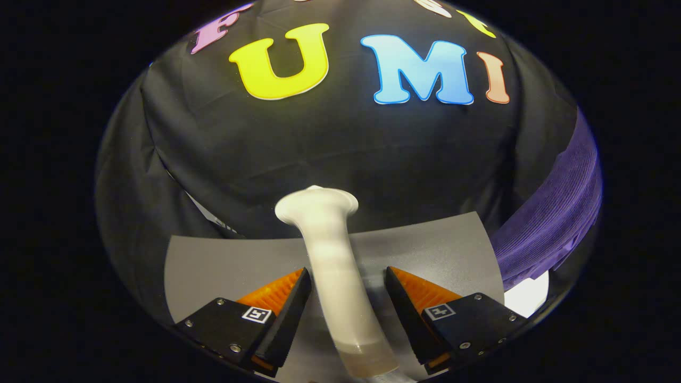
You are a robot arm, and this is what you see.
Estimate the distance that separates the surface at (x=454, y=207) and the grey table @ (x=213, y=266). In m, please. Format: JSON
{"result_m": 0.924}
Find the real distance, not the image one, between the surface at (x=443, y=229) and the surface at (x=305, y=167). In m, please. Format: JSON
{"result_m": 0.523}
Camera distance of the surface at (x=456, y=249) in m? Format: JSON
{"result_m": 0.157}
